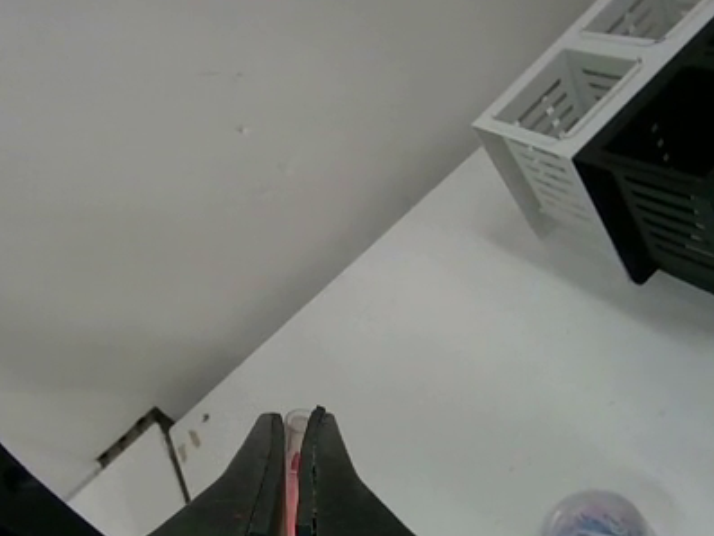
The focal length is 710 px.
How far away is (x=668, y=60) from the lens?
1.534ft

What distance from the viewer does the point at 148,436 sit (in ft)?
2.45

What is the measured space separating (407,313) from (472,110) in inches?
10.15

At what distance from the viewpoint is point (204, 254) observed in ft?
2.38

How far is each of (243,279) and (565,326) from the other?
0.35 m

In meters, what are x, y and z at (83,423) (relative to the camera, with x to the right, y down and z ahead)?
(-0.298, 0.169, 0.748)

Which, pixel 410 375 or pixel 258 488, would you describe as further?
pixel 410 375

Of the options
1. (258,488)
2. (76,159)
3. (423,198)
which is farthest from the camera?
(423,198)

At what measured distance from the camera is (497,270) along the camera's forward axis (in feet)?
2.03

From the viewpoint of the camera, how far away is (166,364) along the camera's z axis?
0.76m

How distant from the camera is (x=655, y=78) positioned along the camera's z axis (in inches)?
18.22

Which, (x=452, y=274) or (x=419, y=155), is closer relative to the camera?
(x=452, y=274)

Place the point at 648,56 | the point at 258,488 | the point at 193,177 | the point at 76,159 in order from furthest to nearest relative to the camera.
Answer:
the point at 193,177
the point at 76,159
the point at 648,56
the point at 258,488

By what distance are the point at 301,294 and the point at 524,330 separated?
0.30 meters

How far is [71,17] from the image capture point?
0.60m

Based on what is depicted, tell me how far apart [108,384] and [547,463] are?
478mm

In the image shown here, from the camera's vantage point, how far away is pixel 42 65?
23.96 inches

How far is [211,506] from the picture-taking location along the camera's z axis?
0.09 metres

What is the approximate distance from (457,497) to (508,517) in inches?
1.68

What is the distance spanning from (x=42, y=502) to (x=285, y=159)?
22.31 inches

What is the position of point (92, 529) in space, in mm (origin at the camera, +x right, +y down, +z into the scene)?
(-73, 72, 186)

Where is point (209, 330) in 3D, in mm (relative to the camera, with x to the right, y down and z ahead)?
(-160, 67, 761)

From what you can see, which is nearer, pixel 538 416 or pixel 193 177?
pixel 538 416
